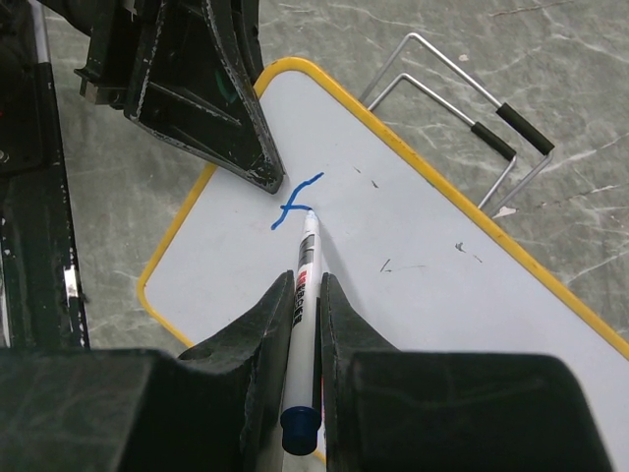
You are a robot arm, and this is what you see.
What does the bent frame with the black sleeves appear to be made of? It looks like shiny metal rod or wire.
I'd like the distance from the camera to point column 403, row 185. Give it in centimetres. Approximately 19.1 centimeters
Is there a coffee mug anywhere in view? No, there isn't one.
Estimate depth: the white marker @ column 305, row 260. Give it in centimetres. Approximately 16.0 centimeters
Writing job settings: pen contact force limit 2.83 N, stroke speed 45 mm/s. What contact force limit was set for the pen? 2.83 N
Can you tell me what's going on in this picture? A black gripper holds a white marker with a dark blue end against a yellow-edged white board, where there are some blue strokes, while another dark mechanical part reaches in from the upper left.
